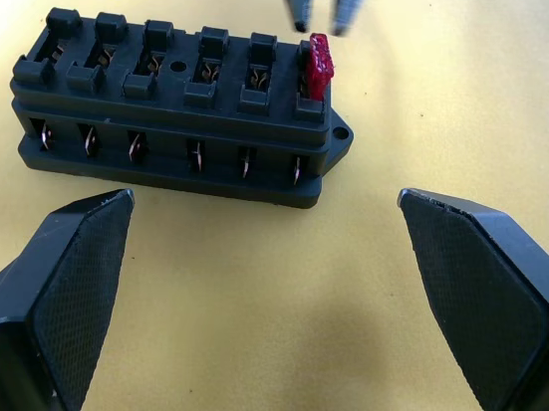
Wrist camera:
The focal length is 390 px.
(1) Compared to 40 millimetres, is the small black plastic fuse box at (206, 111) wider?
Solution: Yep.
